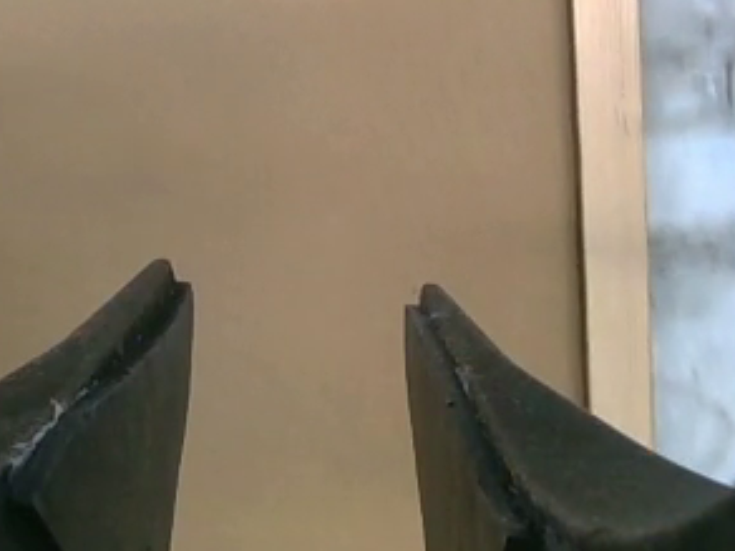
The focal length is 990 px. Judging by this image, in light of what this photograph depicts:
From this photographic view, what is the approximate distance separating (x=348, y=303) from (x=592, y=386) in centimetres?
6.5

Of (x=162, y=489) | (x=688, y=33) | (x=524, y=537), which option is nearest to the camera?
(x=524, y=537)

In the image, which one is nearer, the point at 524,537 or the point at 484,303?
the point at 524,537

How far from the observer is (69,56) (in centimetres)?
25.5

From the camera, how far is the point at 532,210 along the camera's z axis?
0.815 ft

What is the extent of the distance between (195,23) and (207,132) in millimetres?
28

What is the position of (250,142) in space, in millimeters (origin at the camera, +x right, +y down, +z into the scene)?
(-31, -35, 255)

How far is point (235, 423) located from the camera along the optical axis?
273 millimetres

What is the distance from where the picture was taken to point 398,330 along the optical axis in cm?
26.2

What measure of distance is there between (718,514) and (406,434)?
0.23m

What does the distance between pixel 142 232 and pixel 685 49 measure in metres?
0.15

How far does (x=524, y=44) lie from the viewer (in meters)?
0.24

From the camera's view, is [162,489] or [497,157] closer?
[162,489]

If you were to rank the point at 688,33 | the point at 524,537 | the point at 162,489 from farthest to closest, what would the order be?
the point at 688,33
the point at 162,489
the point at 524,537

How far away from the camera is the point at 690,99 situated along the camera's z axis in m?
0.24

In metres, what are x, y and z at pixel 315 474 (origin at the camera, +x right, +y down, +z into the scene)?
(-0.014, 0.053, 0.272)

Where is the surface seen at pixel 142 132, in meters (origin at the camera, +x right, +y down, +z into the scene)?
(-0.060, -0.038, 0.258)

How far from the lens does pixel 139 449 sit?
0.12m

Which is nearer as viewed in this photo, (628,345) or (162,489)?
(162,489)

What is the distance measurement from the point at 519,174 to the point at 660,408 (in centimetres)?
7.1

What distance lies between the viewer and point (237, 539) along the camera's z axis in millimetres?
278

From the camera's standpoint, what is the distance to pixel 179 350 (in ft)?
0.47

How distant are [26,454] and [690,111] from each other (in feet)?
0.65
